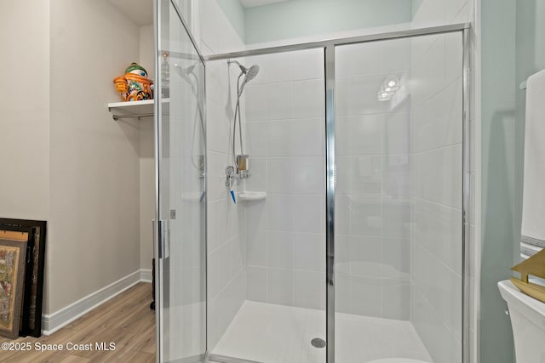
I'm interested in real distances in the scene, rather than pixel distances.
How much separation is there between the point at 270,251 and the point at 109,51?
2128 millimetres

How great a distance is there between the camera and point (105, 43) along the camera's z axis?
2.19 metres

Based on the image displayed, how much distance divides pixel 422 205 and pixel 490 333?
2.21ft

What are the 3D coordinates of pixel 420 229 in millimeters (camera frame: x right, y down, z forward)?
(885, 286, 1600)

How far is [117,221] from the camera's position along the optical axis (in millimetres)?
2332

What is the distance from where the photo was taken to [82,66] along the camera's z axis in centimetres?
197

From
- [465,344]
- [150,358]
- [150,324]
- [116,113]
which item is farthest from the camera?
[116,113]

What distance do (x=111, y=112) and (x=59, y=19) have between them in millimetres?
695

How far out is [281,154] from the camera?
6.66 feet

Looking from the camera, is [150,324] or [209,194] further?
[150,324]

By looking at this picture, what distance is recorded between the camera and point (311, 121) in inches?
77.7

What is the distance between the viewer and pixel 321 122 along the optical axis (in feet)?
6.45

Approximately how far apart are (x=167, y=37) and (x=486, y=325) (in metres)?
1.71

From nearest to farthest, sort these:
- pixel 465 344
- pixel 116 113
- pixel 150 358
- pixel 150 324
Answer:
pixel 465 344, pixel 150 358, pixel 150 324, pixel 116 113

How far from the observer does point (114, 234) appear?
2.30 metres

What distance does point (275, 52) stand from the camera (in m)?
1.49

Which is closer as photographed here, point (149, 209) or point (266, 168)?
point (266, 168)

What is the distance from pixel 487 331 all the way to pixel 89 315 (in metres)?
2.39

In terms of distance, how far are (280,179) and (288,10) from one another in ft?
4.41

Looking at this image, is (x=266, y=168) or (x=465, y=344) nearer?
(x=465, y=344)

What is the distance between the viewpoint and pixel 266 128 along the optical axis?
6.70ft

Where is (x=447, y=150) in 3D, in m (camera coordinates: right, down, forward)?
(0.89, -0.16, 1.36)

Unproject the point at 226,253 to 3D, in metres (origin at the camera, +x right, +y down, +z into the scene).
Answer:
(-0.31, 0.48, 1.77)
